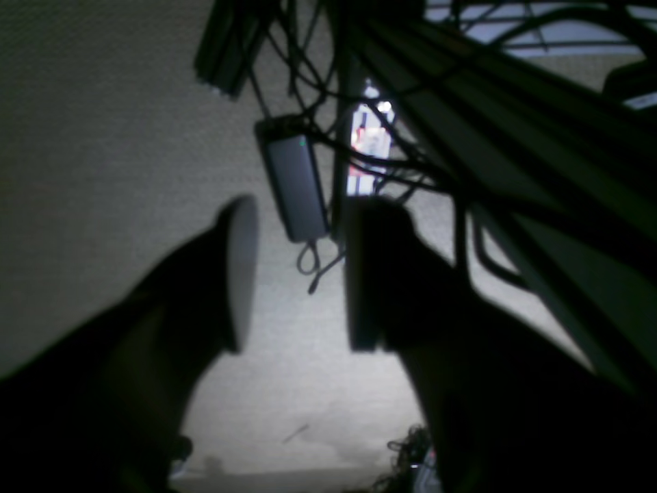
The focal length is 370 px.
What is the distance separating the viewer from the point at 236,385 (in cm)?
100.1

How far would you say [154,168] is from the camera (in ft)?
2.084

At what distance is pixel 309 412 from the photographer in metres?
1.099

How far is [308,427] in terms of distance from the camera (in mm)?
1149

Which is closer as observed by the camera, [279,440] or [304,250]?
[304,250]

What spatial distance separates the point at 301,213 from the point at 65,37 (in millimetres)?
425

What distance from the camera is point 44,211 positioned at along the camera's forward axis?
0.661 meters

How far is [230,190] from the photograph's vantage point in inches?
26.43

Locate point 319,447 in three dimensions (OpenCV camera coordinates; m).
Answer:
(-0.032, 0.665, 1.221)

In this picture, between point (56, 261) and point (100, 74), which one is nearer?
point (100, 74)

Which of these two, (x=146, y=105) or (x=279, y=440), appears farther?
(x=279, y=440)

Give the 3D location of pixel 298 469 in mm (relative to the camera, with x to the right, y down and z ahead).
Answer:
(-107, 790, 1302)

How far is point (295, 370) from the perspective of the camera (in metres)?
0.977

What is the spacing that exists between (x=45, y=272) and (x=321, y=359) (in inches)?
25.64

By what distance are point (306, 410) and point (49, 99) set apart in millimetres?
965

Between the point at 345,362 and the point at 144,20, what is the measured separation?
2.739ft

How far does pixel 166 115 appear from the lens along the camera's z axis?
23.18 inches

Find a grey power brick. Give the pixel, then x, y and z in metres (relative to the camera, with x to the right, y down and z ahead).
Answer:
(295, 177), at (-0.051, -0.106, 0.575)
